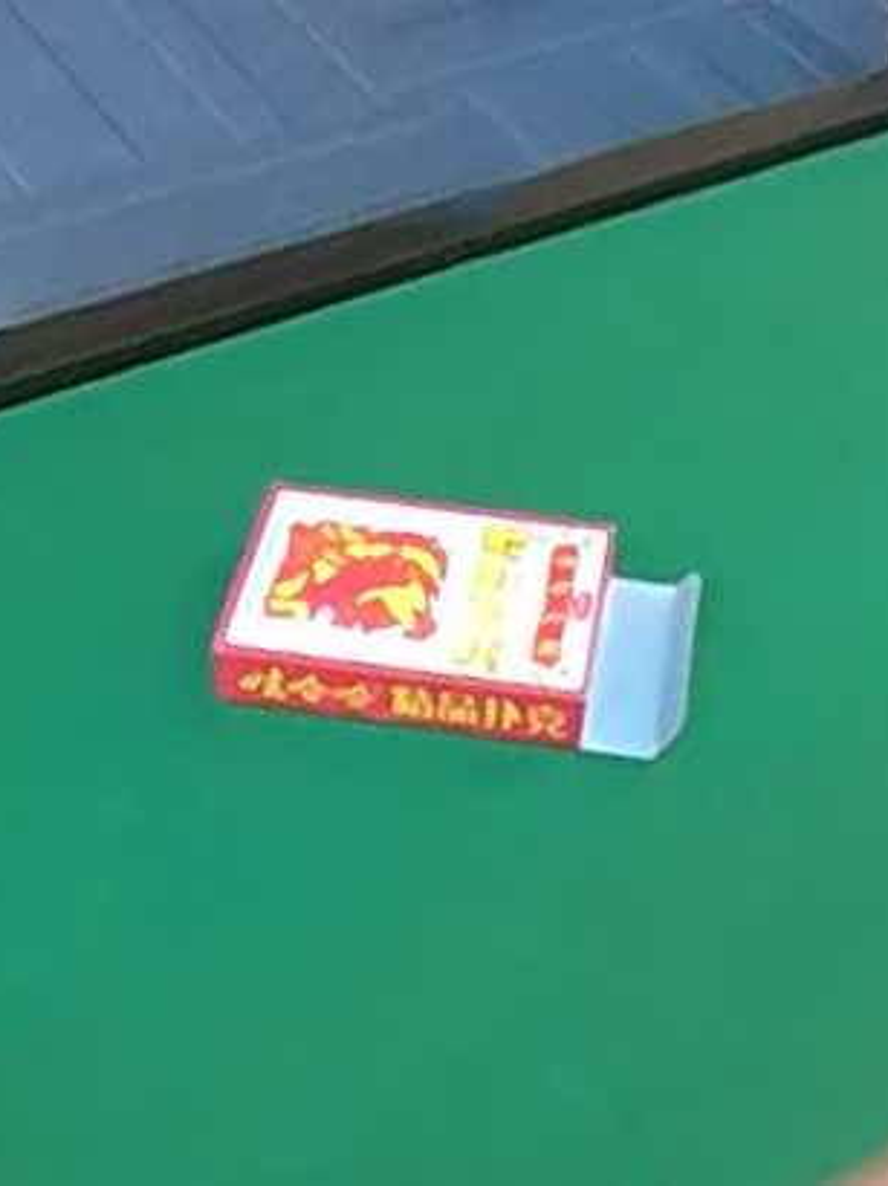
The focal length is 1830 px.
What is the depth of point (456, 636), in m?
0.45
